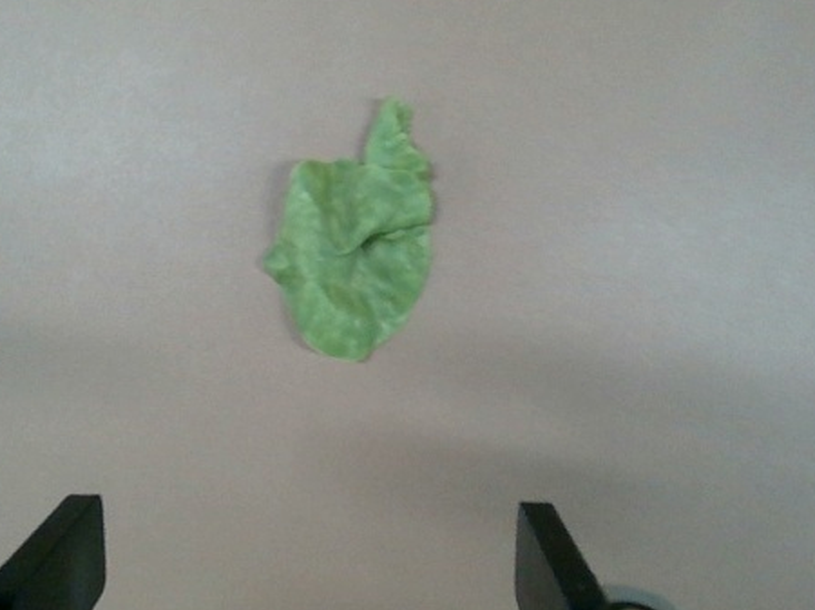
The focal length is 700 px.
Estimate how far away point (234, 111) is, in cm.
40.2
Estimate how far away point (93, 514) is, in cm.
14.5
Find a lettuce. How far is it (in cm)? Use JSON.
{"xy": [355, 248], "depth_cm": 39.5}
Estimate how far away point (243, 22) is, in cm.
39.9
